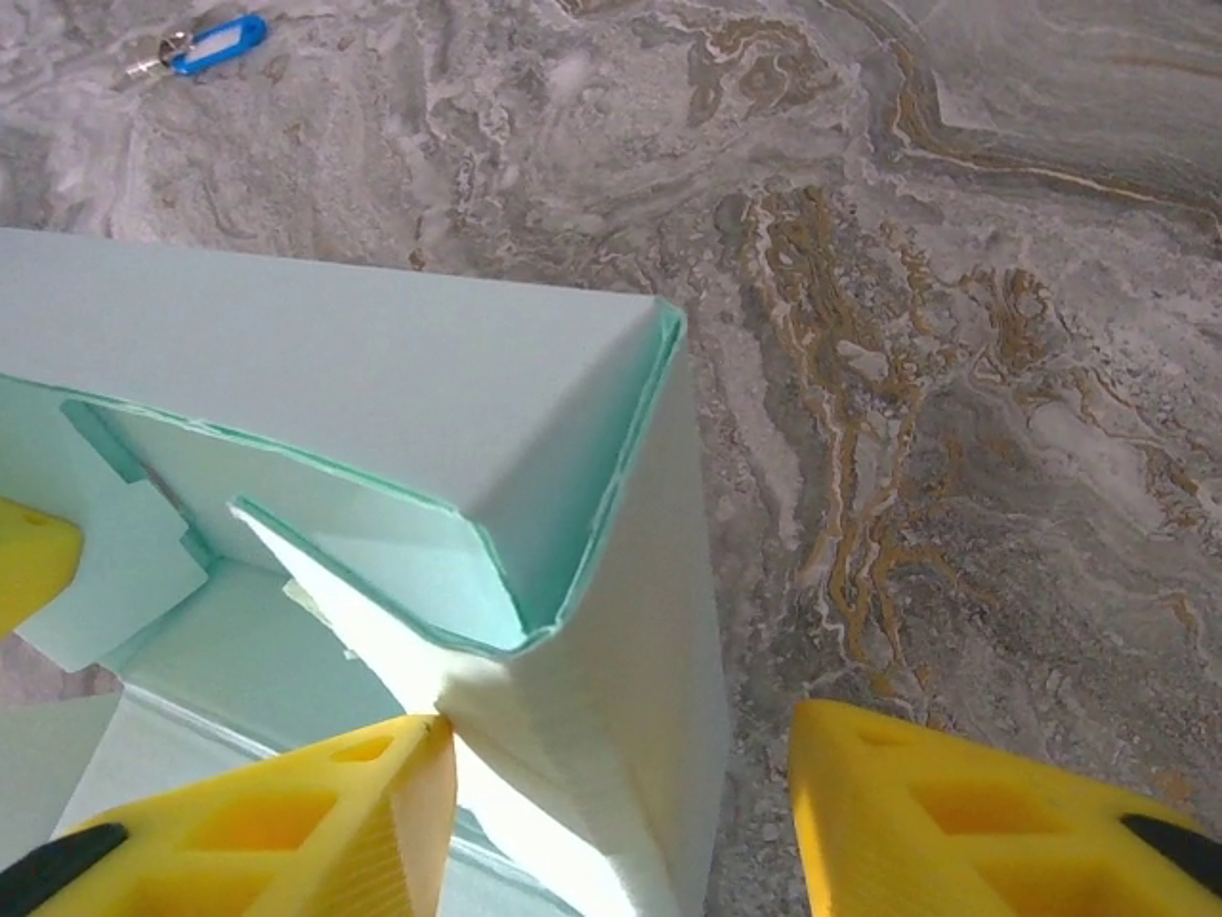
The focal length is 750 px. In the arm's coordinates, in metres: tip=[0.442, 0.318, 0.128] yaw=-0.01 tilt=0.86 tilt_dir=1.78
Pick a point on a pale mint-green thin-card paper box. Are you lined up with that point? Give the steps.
Pale mint-green thin-card paper box: pixel (367, 495)
Where the gripper would land if lowered vertically: (622, 741)
Gap right in the image ≈ -0.016 m
Gap up in the image ≈ 0.022 m
Image right, in the arm's axes = (cos(yaw), sin(yaw)) = (cos(-0.01), sin(-0.01)) = (1.000, -0.010)
Image up, in the arm's axes = (-sin(yaw), cos(yaw)) = (0.010, 1.000)
Move = gap right * image right + gap up * image up = -0.016 * (1.000, -0.010) + 0.022 * (0.010, 1.000) = (-0.016, 0.022) m
Goal = tip + move = (0.442, 0.318) + (-0.016, 0.022) = (0.426, 0.340) m
Length of the move = sqrt((-0.016)^2 + 0.022^2) = 0.027 m
Lined up (within 0.02 m)? 0.027 >= 0.02, so no
